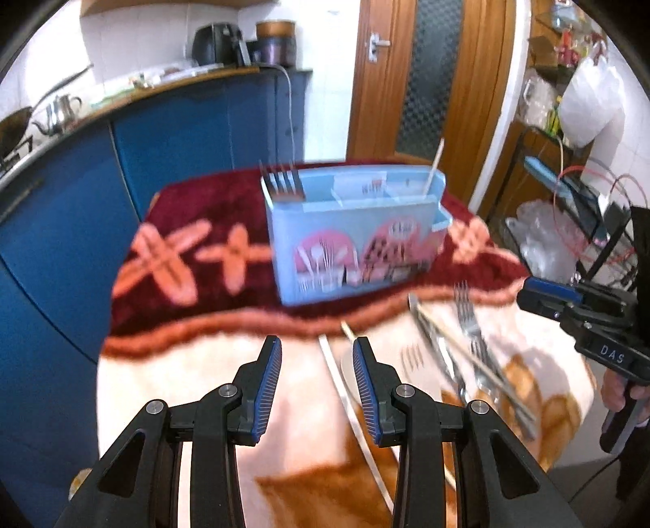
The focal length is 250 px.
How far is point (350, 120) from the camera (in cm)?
126.8
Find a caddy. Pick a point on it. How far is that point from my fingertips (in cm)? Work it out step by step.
Where the fingertips would meet: at (319, 343), depth ≈ 13.1 cm
Caddy: at (354, 240), depth ≈ 20.4 cm
Forward = object depth - fingertip depth = 20.4 - 13.1 = 7.3 cm
Right of the fingertips ≈ 2.9 cm
Down from the fingertips ≈ -6.6 cm
Total distance = sqrt(forward^2 + right^2 + down^2) = sqrt(7.3^2 + 2.9^2 + (-6.6)^2) = 10.3 cm
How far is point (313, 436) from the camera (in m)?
0.163
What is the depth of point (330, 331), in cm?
22.4
